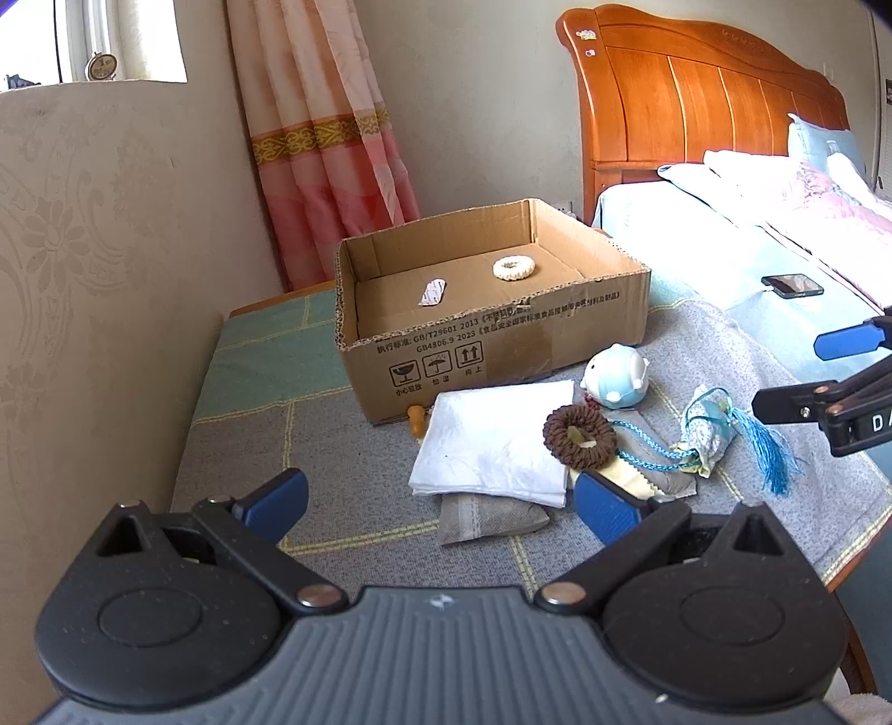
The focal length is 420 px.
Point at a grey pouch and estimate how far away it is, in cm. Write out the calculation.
Location: (485, 516)
Endpoints: (439, 521), (540, 506)
Size in the image = sqrt((540 - 439)^2 + (521 - 506)^2) = 102 px
True size ≈ 6.0 cm
Depth = focal length * true size / size in the image = 420 * 6.0 / 102 = 24.7 cm
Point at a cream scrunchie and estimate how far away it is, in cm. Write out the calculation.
Location: (513, 269)
Endpoints: (493, 268), (535, 268)
Size in the image = 535 - 493 = 42 px
True size ≈ 4.6 cm
Depth = focal length * true size / size in the image = 420 * 4.6 / 42 = 46.0 cm
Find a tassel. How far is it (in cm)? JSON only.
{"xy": [767, 449], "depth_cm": 22.8}
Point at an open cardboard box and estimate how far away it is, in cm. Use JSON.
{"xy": [502, 341], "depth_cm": 29.9}
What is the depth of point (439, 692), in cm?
3.8
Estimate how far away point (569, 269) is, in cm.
44.1
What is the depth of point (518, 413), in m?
0.269
